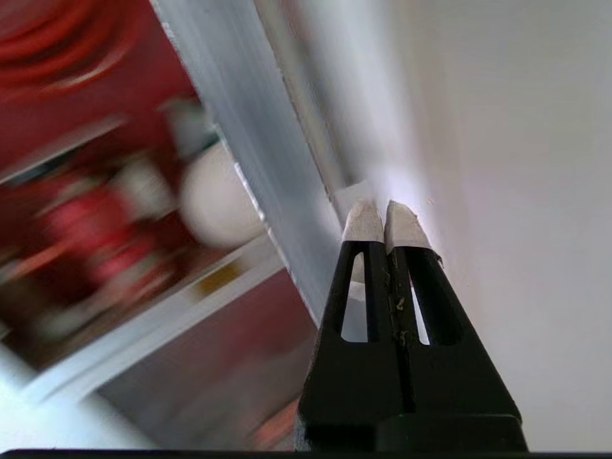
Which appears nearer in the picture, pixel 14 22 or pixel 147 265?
pixel 14 22

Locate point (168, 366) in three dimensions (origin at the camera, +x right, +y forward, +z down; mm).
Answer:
(-241, 765, 242)

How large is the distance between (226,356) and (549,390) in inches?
22.87

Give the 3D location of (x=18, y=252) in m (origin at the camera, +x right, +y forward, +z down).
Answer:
(-0.443, 0.690, 0.036)

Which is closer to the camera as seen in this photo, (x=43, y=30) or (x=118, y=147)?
(x=43, y=30)

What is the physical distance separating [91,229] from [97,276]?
0.377 feet

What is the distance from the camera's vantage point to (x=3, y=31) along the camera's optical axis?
0.561 m

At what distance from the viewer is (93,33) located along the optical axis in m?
0.614

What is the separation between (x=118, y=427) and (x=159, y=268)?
29.3cm

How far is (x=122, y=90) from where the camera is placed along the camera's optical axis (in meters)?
0.715

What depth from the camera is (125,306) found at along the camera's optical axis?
2.437ft

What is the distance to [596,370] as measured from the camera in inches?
21.78

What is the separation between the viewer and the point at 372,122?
2.194 feet

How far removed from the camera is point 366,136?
2.331ft

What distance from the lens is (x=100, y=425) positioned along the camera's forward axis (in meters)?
0.752

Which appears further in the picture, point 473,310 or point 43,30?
point 473,310

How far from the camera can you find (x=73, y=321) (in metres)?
0.740

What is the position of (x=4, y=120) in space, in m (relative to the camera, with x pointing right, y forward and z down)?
(-0.450, 0.671, -0.164)

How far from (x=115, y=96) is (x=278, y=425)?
0.738 meters

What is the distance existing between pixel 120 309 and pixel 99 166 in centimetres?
24.3

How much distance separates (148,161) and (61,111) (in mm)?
145
